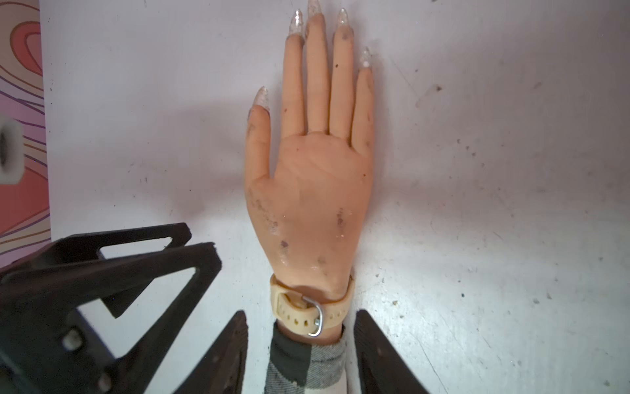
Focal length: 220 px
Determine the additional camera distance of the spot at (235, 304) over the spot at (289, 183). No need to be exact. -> roughly 3 inches
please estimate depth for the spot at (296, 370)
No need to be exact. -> roughly 6 inches
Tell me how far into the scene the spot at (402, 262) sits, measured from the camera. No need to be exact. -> roughly 6 inches
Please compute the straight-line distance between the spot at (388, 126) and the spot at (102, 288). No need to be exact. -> roughly 7 inches
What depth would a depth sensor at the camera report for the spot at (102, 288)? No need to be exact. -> roughly 4 inches
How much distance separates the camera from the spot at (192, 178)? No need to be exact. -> roughly 9 inches
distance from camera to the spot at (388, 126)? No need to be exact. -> roughly 6 inches
